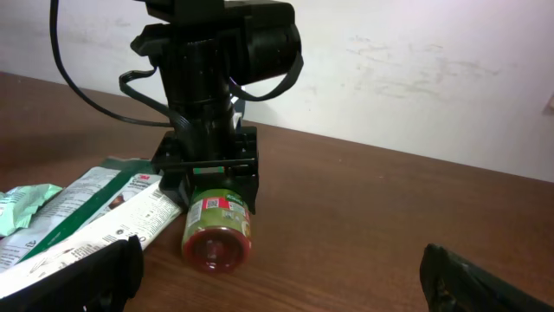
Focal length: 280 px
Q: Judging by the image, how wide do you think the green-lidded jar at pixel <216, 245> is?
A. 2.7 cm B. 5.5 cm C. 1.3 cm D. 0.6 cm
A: B
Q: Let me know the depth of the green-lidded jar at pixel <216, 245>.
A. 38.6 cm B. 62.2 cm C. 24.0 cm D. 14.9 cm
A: C
